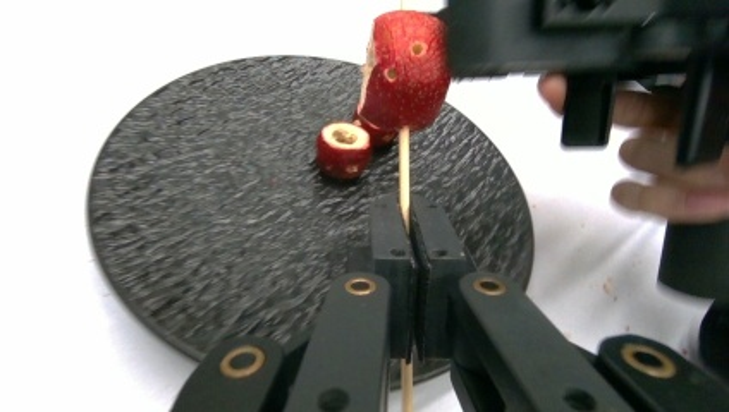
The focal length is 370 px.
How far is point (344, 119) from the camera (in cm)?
23.2
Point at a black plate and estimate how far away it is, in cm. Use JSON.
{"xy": [226, 230], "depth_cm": 16.0}
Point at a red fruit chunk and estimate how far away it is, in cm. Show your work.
Location: (343, 139)
Edges: (317, 151), (370, 151)
Apparent size = 370 - 317 = 53 px
Real size ~ 2.7 cm
Distance from the camera = focal length * real size / apparent size = 370 * 2.7 / 53 = 18.8 cm
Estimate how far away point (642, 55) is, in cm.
8.6
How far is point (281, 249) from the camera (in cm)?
16.2
